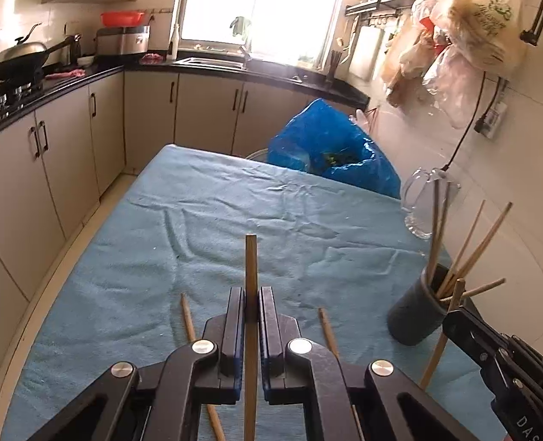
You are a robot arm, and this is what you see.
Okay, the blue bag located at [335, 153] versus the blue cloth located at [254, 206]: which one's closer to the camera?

the blue cloth

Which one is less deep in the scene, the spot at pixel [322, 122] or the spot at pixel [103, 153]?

the spot at pixel [322, 122]

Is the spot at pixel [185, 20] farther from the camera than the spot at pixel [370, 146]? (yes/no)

yes

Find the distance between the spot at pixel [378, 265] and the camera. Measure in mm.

429 millimeters

